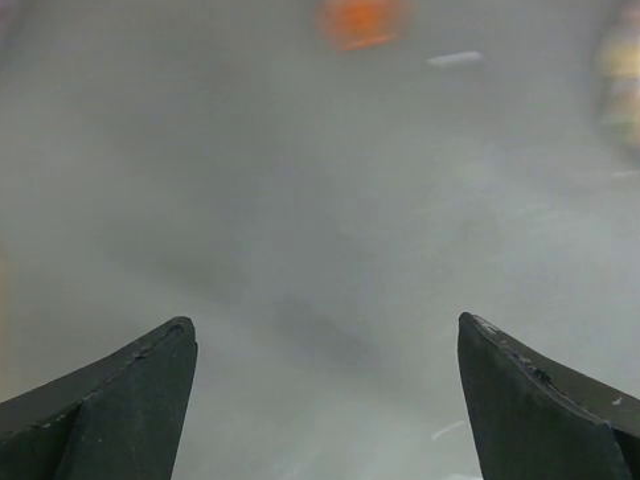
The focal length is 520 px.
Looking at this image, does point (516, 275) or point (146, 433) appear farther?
point (516, 275)

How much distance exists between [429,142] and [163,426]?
0.156m

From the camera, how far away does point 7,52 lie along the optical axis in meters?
0.215

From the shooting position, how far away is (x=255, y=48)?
0.219 meters

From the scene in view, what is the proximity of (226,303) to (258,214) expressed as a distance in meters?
0.040

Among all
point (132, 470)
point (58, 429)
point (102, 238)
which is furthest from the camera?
point (102, 238)

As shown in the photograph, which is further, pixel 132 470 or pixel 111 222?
pixel 111 222

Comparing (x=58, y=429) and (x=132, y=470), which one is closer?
(x=58, y=429)

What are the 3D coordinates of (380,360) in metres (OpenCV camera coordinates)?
(0.026, 0.052, 0.220)

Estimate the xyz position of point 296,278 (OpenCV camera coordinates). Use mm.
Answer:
(-10, 16, 219)

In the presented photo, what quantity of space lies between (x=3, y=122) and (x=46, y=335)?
0.298 feet

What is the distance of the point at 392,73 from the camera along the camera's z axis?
220 mm

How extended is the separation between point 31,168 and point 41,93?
0.104ft

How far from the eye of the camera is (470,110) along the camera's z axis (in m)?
0.221

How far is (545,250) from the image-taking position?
0.222m

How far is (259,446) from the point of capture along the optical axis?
21.8 centimetres

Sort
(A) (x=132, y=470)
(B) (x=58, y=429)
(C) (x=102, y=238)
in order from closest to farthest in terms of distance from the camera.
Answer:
(B) (x=58, y=429) < (A) (x=132, y=470) < (C) (x=102, y=238)

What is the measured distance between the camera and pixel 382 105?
0.220 metres

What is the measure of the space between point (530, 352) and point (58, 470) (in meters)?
0.092

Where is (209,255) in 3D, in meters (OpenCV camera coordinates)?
(-0.047, 0.007, 0.218)

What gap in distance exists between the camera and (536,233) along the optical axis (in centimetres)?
22.2

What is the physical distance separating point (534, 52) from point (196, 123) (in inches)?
5.78

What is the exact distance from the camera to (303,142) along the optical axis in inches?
8.63
